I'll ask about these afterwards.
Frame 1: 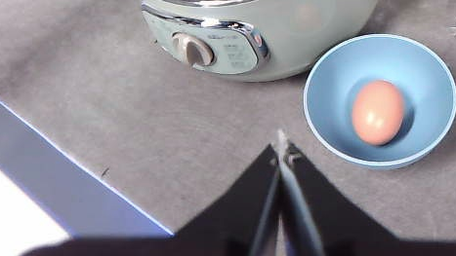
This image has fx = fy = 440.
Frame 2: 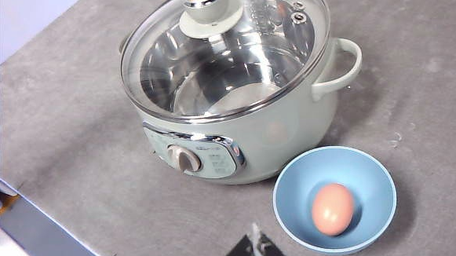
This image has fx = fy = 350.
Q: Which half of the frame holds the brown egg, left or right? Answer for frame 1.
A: Right.
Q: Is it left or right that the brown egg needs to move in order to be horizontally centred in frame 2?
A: Left.
